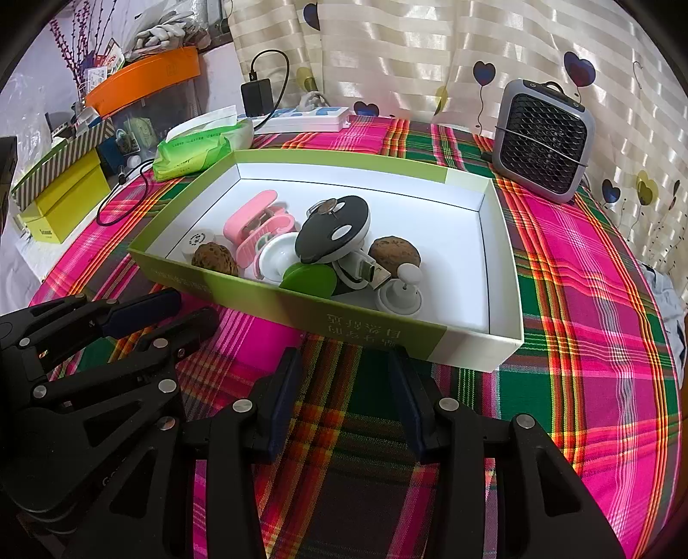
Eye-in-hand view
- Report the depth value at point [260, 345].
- 134 mm.
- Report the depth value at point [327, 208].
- 130 mm.
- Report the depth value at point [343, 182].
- 220 mm.
